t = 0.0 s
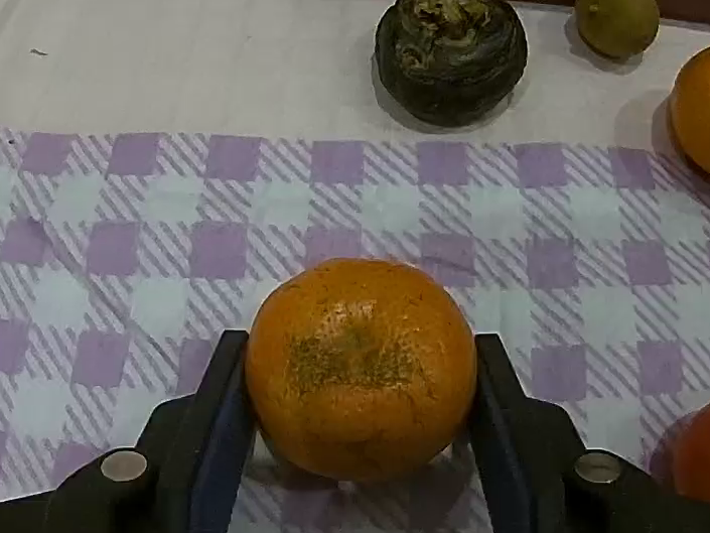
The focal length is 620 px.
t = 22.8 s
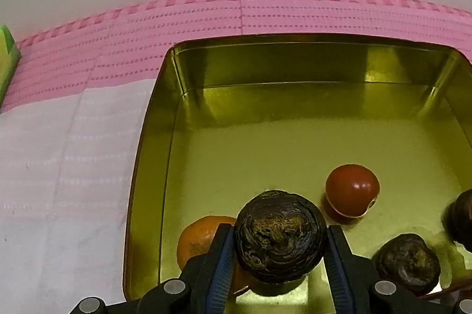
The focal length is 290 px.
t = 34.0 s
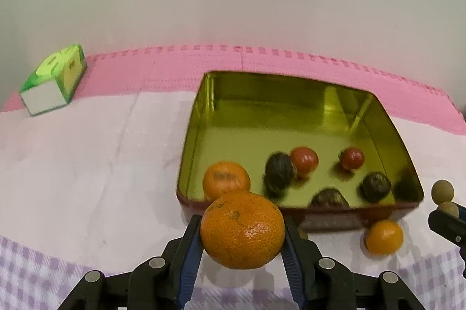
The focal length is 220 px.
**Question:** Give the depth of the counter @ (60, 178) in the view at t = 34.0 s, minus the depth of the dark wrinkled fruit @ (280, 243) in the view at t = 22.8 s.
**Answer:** 0.099 m

